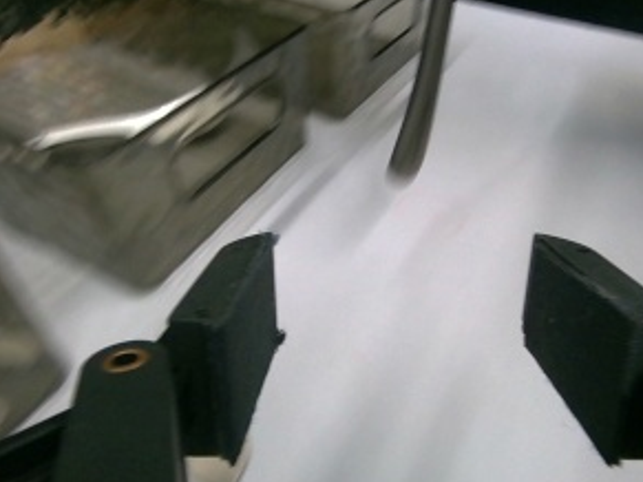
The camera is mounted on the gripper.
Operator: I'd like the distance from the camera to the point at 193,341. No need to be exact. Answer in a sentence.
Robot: That's 3 inches.
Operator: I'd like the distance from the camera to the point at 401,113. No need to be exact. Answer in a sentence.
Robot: That's 13 inches.
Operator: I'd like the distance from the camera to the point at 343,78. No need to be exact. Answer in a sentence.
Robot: That's 12 inches.
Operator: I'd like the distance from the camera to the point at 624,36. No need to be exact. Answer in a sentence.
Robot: That's 17 inches.
